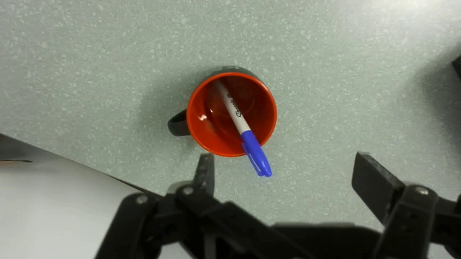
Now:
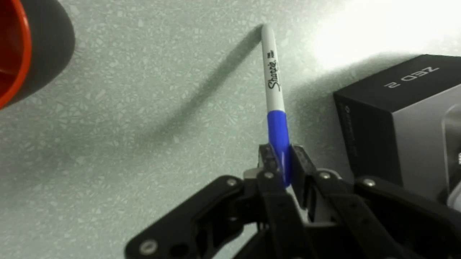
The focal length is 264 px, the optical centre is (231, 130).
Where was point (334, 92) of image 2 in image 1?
[452, 62]
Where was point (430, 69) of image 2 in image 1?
out of view
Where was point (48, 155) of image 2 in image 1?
hidden
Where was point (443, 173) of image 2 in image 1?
out of view
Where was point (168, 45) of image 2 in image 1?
[322, 70]
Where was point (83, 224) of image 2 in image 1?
[287, 192]
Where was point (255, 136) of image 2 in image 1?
[392, 111]
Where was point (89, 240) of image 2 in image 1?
[292, 201]
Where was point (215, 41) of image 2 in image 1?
[353, 57]
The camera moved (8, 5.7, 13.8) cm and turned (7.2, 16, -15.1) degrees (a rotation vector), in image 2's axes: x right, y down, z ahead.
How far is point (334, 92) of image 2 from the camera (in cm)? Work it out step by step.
Match in image 1: (452, 62)
Lens distortion: small
With the camera's turn undone = (452, 62) rotated by (-7.2, -16, 15.1) degrees = (351, 145)
Shift in y = 145 - 92 = 53 px
Pixels from centre = 145 - 130 = 15 px
Depth = (focal length * move down - pixels from centre * move ahead) / shift = (264 * 5.7 - 15 * 13.8) / 53 = (1504.8 - 207) / 53 = 1297.8 / 53 = 24.5 cm
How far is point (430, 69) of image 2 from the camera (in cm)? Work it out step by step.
Match in image 1: out of view, so can't triangulate
Depth by eye ≈ 22.3 cm
